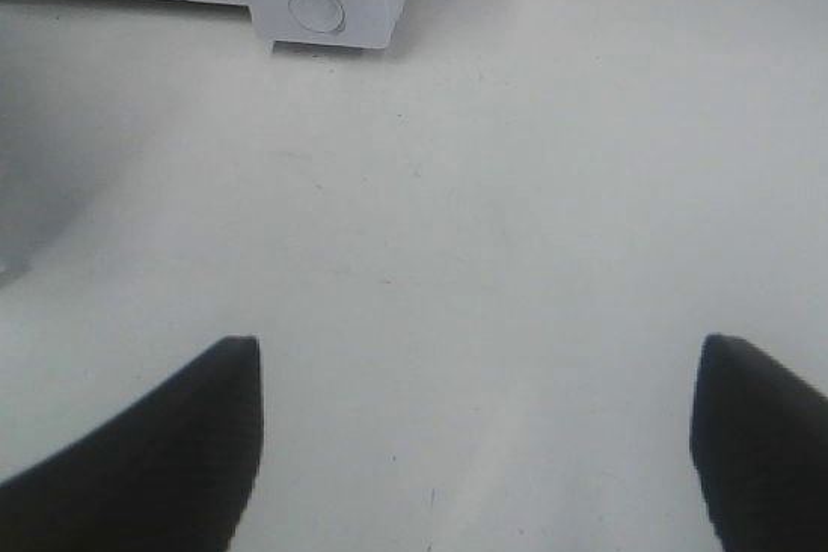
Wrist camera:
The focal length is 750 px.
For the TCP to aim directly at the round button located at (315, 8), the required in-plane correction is 0.101 m to the left and 0.009 m up.
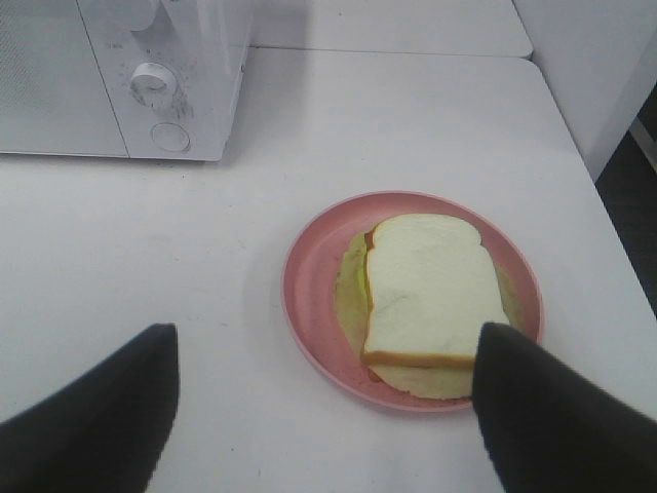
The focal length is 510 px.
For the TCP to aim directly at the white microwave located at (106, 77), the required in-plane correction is 0.186 m to the left and 0.033 m up.
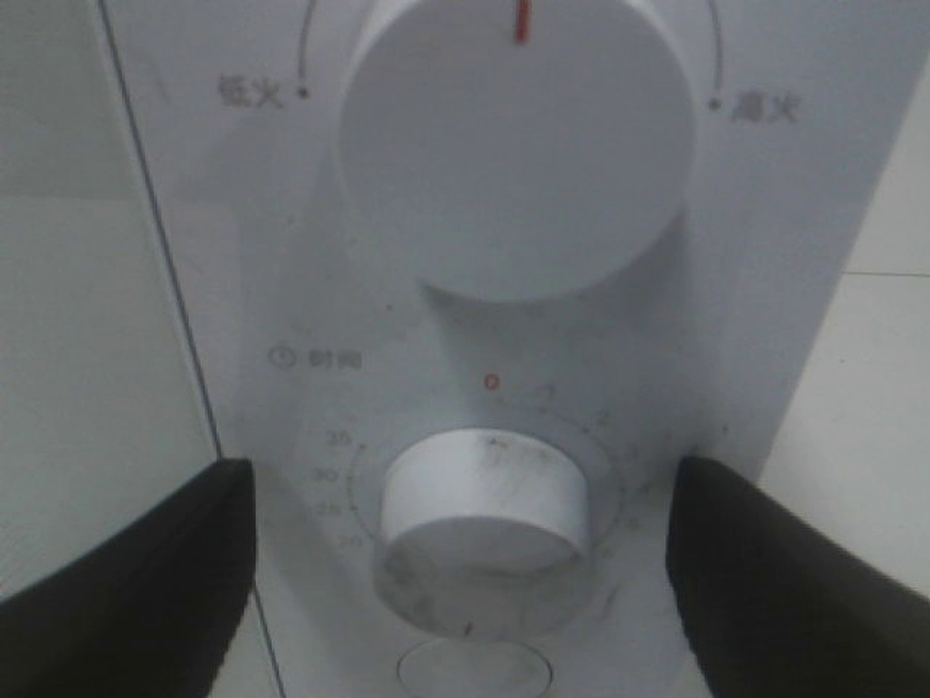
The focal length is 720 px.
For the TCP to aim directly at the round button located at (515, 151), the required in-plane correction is 0.004 m to the right and 0.062 m up.
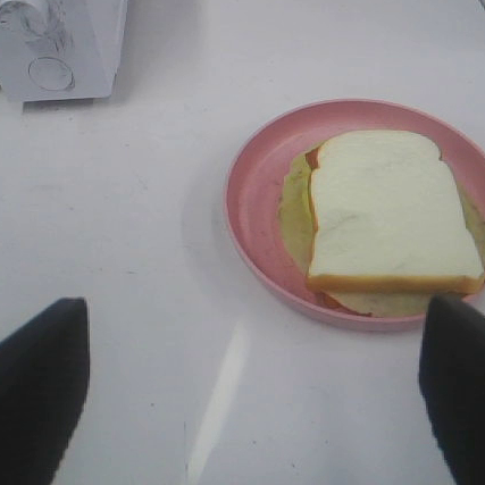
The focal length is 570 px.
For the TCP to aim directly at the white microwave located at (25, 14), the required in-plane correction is 0.165 m to the left and 0.043 m up.
